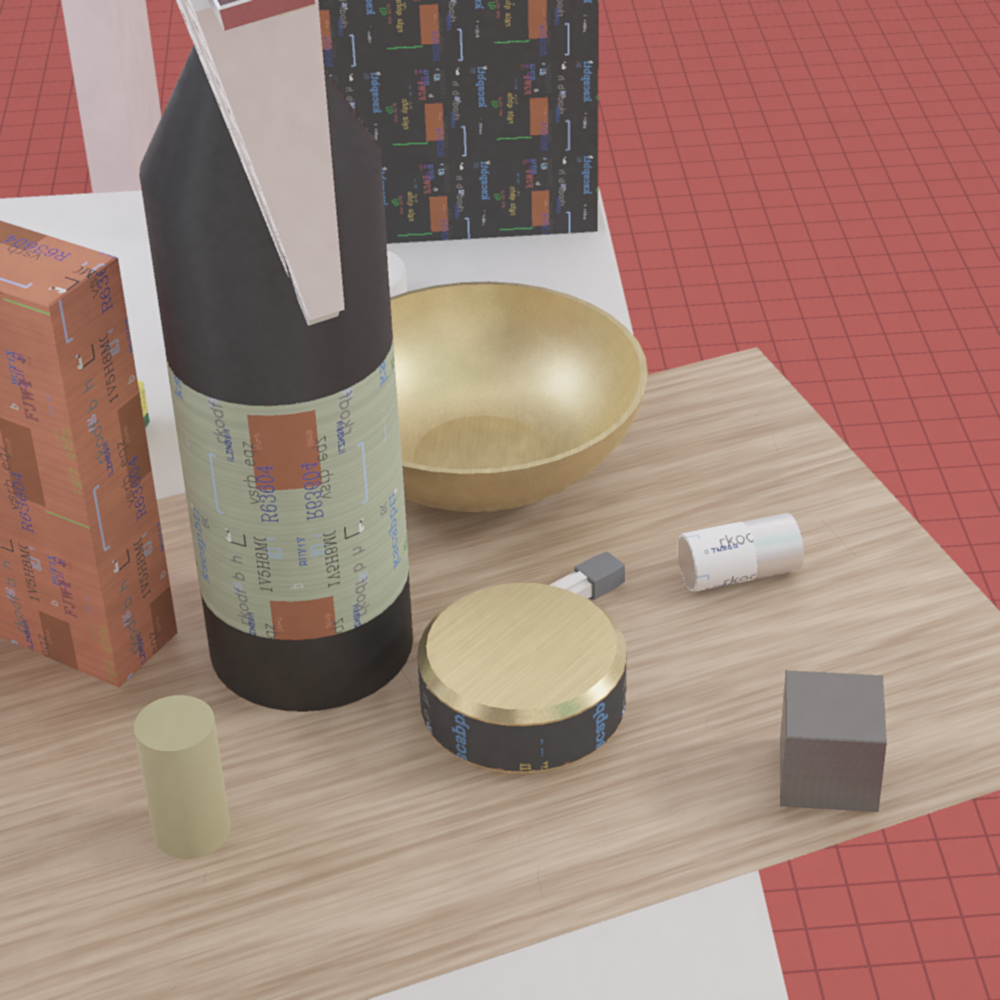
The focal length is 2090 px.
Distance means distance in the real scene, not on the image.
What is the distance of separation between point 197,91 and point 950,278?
1894 millimetres

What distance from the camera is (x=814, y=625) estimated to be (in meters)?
0.90

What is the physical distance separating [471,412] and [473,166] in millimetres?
178

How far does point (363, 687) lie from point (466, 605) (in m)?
0.06

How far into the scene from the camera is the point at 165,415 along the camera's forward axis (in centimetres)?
104.2

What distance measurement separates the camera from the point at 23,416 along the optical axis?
2.666 ft

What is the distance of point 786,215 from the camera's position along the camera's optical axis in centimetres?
263.1

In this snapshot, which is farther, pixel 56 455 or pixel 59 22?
pixel 59 22

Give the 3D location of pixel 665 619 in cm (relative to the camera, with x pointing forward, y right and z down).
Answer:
(91.0, 7.2, 5.2)

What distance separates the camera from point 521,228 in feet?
3.83

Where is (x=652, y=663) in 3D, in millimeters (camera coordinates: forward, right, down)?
(888, 65, 69)

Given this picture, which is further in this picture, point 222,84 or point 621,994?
point 621,994

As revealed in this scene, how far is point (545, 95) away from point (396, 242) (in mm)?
120

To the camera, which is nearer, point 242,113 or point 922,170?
point 242,113

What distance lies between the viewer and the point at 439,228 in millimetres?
1164

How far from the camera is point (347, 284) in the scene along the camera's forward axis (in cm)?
75.8

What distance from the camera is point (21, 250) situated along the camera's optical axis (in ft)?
2.62
